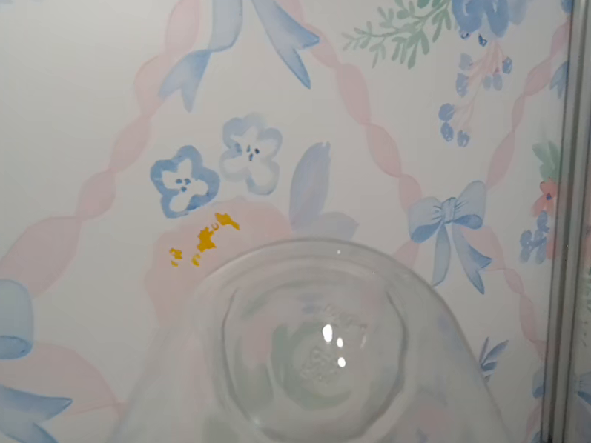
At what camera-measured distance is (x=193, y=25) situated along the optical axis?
0.451m

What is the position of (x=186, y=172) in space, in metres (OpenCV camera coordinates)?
(-0.099, -0.040, 0.458)

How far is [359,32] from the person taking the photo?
53.8 cm

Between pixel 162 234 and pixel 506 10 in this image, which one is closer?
pixel 162 234

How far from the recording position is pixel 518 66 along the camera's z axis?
0.667 m

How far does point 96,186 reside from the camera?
419mm

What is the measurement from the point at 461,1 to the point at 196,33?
0.335 meters

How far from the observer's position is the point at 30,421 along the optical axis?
1.337ft

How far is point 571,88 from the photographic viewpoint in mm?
715

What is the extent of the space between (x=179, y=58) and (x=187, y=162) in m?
0.084

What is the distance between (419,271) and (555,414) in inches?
15.56

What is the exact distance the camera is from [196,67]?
1.492ft

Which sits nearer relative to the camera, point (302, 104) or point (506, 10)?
point (302, 104)

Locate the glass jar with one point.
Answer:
(314, 360)

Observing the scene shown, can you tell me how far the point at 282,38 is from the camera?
0.495 metres

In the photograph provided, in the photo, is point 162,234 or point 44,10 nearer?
point 44,10

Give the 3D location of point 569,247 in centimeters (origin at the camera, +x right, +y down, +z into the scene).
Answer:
(41.3, 3.8, 74.0)

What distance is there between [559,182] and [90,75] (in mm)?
647
